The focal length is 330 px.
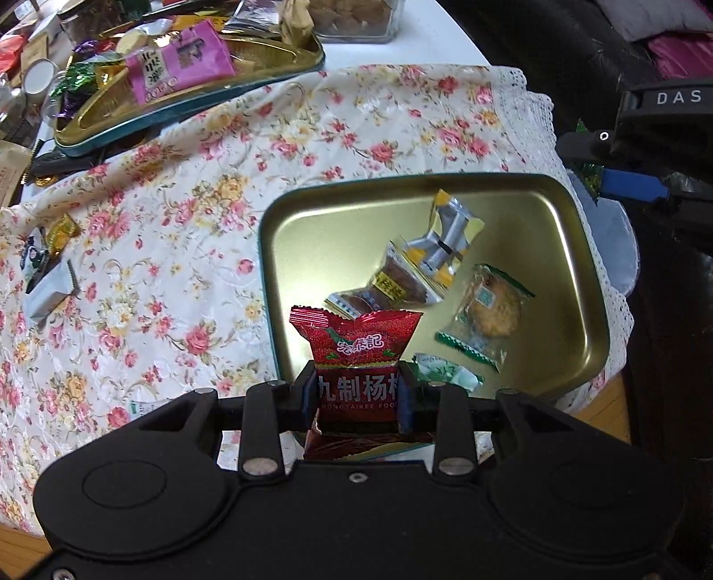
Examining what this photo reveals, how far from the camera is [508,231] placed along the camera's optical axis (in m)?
0.30

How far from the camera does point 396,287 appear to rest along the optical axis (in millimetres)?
247

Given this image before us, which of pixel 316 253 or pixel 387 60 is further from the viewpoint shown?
pixel 387 60

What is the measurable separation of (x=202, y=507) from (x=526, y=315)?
0.30 metres

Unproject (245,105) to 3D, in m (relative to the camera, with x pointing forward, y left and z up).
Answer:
(0.257, 0.105, 0.169)

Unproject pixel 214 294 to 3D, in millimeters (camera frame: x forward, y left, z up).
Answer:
(253, 118, -3)

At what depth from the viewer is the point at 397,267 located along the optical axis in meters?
0.25

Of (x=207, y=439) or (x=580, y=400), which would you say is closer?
(x=207, y=439)

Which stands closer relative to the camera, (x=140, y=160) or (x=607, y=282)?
(x=140, y=160)

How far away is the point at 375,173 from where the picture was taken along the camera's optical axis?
29.7cm

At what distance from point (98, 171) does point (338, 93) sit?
0.25 metres

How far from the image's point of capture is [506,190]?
30.8 centimetres

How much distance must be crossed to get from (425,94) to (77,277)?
0.41 metres

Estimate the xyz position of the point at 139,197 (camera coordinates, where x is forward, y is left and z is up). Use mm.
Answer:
(262, 213, 90)

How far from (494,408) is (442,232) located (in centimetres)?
20.4

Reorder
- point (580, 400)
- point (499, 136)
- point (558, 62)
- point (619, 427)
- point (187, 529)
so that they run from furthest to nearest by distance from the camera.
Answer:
point (619, 427), point (558, 62), point (499, 136), point (580, 400), point (187, 529)

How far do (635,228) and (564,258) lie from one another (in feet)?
1.19

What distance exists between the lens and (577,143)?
137 mm

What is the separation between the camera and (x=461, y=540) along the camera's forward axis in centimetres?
4.2

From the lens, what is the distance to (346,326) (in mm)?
135

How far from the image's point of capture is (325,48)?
33.4 centimetres

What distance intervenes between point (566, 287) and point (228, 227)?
335mm

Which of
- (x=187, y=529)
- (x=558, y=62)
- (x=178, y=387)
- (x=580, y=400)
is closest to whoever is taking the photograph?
(x=187, y=529)
